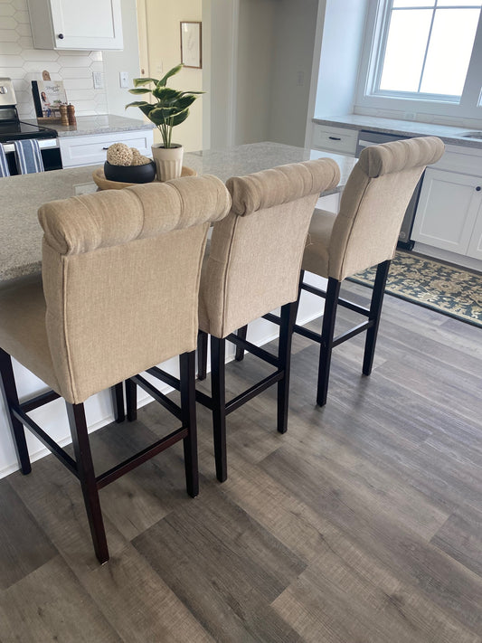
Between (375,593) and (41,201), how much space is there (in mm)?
1633

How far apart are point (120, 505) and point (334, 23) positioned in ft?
13.6

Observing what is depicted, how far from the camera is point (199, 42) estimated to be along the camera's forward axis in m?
5.41

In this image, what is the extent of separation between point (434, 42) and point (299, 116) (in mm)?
1350

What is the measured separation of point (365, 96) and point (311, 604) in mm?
4405

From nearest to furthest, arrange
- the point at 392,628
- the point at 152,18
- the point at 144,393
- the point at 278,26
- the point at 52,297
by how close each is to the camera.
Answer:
the point at 52,297 < the point at 392,628 < the point at 144,393 < the point at 278,26 < the point at 152,18

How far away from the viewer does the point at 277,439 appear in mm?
2064

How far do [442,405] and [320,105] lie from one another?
3.12 meters

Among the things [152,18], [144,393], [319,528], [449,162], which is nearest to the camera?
[319,528]

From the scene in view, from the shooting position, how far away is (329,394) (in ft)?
7.70

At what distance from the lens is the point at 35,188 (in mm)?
1729

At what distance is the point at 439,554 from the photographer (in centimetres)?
161

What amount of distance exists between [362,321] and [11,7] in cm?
322

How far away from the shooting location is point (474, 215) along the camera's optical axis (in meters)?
3.59

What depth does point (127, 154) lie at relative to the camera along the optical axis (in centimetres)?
154

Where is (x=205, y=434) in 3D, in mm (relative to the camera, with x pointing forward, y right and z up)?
(2078, -153, -489)

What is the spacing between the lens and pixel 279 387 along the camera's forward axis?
198 cm

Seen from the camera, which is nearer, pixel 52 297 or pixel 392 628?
pixel 52 297

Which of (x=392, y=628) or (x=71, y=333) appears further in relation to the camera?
(x=392, y=628)

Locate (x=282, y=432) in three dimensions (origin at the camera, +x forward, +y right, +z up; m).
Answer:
(2.09, 0.18, -0.48)

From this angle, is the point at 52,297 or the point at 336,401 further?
the point at 336,401

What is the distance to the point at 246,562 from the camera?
1.55 metres

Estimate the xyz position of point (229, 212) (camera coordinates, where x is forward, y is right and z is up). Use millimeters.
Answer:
(1339, -33, 302)
